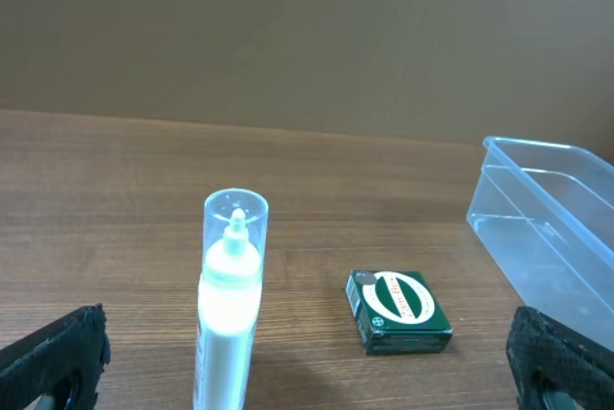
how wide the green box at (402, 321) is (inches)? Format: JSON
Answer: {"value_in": 2.7}
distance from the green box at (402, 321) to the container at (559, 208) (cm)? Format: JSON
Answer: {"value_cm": 15.7}
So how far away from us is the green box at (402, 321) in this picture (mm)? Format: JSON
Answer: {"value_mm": 300}
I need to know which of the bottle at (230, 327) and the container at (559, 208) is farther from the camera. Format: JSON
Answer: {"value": "container"}
